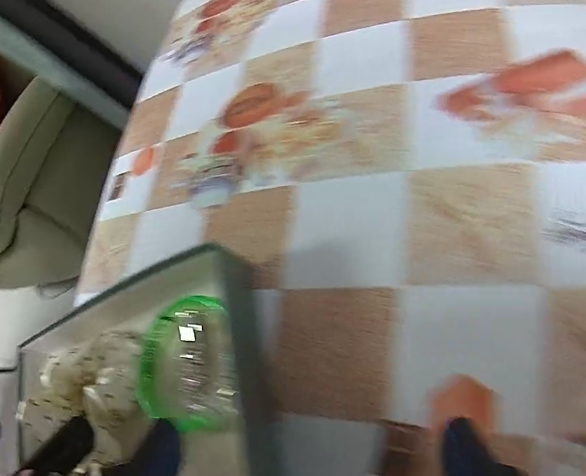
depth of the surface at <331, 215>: 0.235 m
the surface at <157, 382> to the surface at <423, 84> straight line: 0.238 m
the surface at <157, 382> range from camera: 0.240 m
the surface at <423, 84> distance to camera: 0.240 m
